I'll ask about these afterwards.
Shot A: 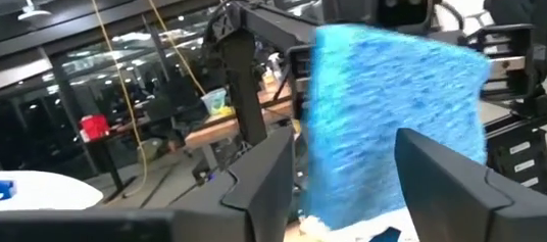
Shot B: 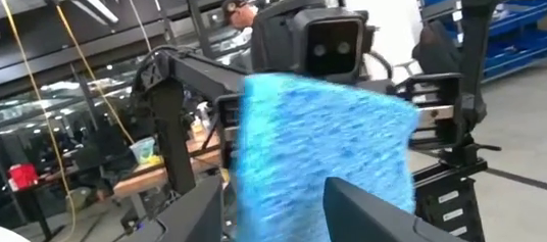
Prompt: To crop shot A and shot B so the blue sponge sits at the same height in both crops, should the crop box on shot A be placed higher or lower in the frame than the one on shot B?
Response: higher

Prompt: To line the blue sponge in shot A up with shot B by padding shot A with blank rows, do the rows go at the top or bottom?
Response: top

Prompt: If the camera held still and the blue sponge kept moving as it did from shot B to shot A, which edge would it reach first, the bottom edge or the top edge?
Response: the top edge

